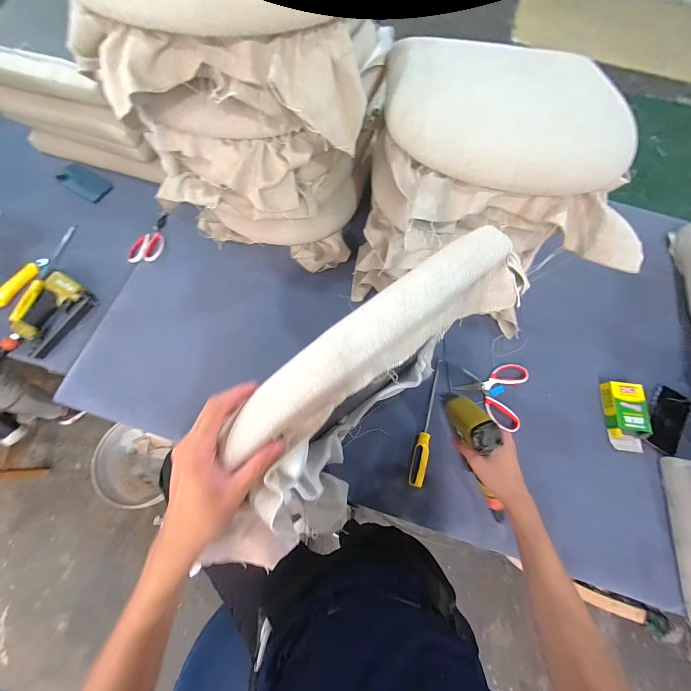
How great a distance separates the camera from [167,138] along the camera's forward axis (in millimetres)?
609

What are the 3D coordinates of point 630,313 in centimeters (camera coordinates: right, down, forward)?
(79.8, -8.9, 84.8)

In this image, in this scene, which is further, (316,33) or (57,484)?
(57,484)

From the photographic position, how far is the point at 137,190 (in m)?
0.920

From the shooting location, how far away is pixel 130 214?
901mm

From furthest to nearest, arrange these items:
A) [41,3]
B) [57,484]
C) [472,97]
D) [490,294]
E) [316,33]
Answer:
[57,484] > [41,3] > [472,97] > [316,33] > [490,294]

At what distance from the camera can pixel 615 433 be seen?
0.690 meters

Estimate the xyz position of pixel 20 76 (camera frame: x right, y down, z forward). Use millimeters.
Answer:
(-753, -622, 702)

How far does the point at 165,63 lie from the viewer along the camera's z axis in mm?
433

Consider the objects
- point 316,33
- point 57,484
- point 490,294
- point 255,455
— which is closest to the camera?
point 255,455

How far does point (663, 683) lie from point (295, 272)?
195.2cm

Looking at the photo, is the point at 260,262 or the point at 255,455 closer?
the point at 255,455

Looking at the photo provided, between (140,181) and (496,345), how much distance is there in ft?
3.783

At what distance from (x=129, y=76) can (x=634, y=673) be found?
2258mm

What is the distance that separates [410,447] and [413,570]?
24.1 cm

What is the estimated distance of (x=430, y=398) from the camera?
0.714 m

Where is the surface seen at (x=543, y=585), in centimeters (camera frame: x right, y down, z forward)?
(24.2, 29.3, 37.1)

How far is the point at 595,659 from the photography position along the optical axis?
1.039ft

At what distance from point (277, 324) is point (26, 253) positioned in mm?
703

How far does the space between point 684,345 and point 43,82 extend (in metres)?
1.674

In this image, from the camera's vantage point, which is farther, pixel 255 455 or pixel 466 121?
pixel 466 121

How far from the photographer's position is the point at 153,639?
0.259m

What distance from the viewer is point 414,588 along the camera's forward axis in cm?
44.1
